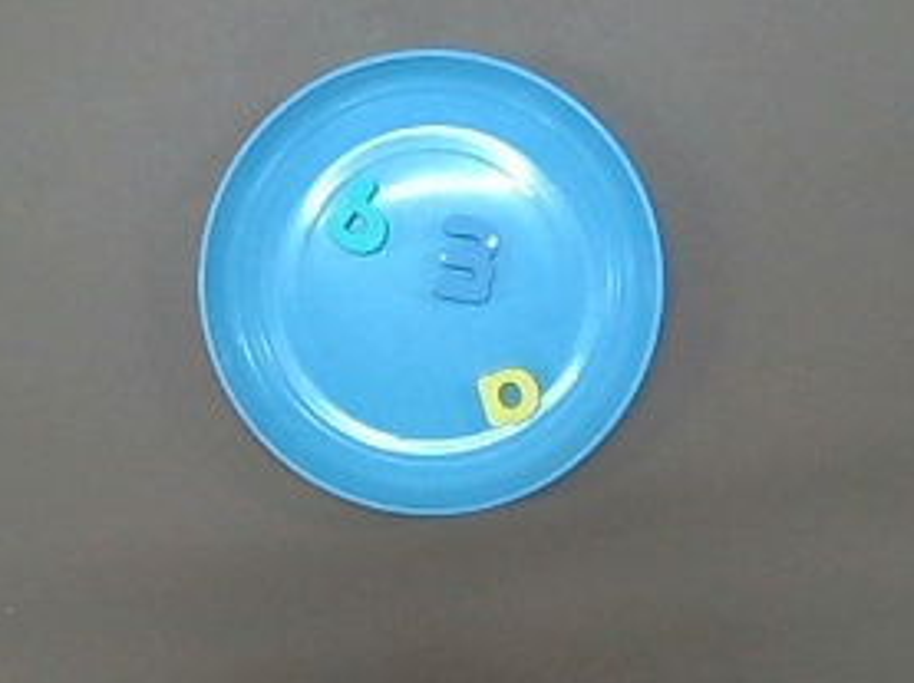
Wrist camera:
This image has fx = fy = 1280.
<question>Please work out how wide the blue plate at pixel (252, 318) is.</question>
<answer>19.6 centimetres.</answer>
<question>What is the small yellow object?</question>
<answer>It is a flat toy letter with a rounded hole in it.</answer>
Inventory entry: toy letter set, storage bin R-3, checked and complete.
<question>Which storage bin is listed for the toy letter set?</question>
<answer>Bin R-3</answer>
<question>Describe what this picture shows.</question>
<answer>A round blue plate holding three small toy letters, seen from above on a plain grey-brown surface.</answer>
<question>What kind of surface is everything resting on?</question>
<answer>A plain grey-brown surface</answer>
